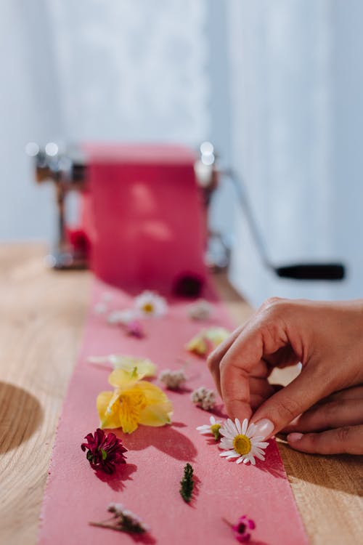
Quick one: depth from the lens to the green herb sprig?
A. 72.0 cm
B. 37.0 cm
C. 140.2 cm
A
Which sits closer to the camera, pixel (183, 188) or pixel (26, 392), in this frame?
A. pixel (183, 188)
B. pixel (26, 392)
B
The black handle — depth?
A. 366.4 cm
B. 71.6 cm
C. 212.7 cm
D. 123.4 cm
D
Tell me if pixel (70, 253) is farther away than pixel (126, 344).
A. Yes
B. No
A
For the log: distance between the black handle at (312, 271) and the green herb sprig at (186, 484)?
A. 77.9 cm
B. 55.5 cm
B
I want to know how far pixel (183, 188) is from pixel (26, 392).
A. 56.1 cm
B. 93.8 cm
A
